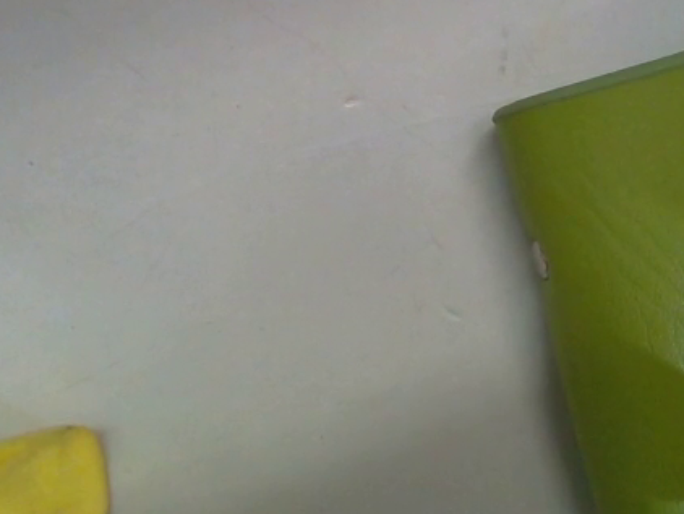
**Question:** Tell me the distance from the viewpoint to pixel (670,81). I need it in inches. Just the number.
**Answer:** 3.2

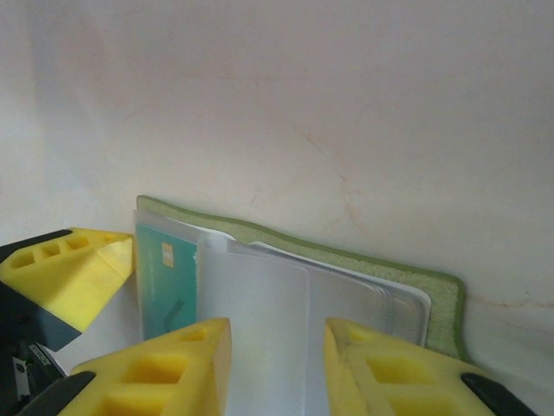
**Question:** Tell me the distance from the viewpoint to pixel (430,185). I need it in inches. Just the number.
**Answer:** 3.8

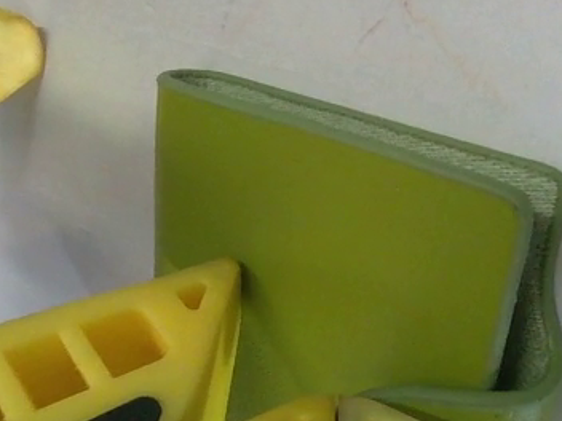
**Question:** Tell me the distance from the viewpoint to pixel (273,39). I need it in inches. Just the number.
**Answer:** 4.6

